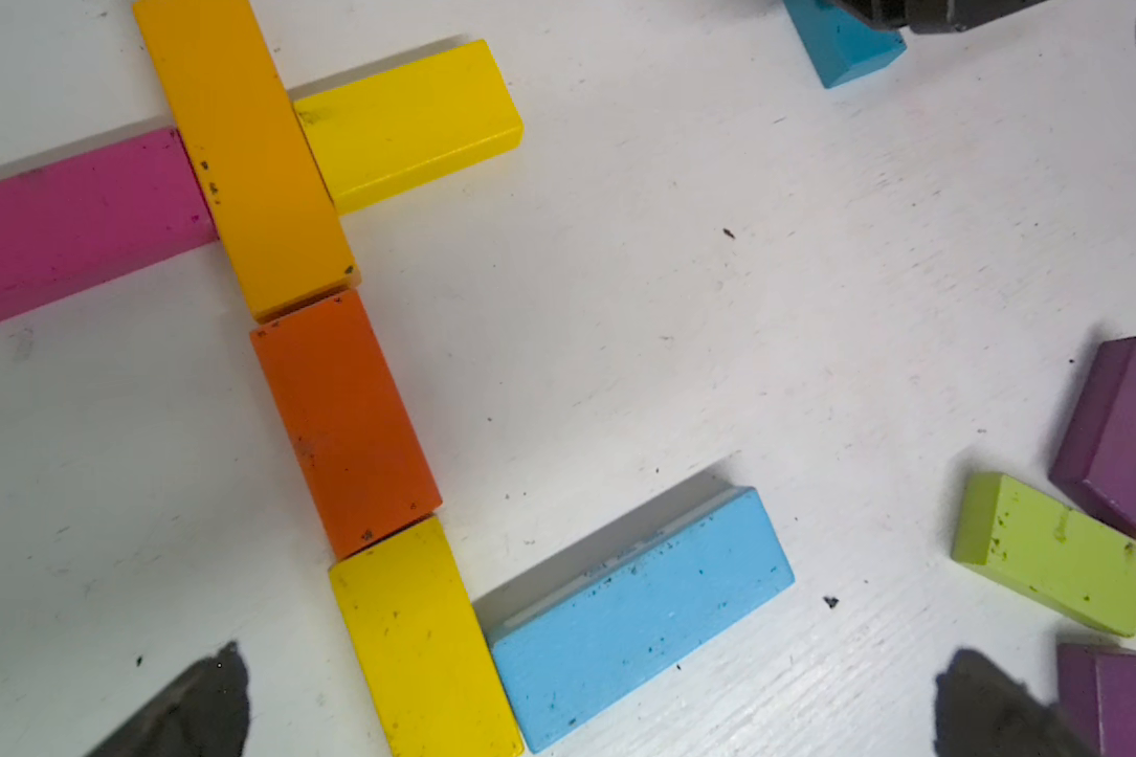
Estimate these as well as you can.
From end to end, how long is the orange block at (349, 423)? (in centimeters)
About 6 centimeters
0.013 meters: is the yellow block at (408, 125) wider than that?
Yes
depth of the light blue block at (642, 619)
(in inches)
About 8 inches
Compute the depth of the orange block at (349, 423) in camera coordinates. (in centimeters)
About 19 centimeters
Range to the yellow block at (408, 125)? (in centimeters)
About 21 centimeters
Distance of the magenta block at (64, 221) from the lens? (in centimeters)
About 18 centimeters
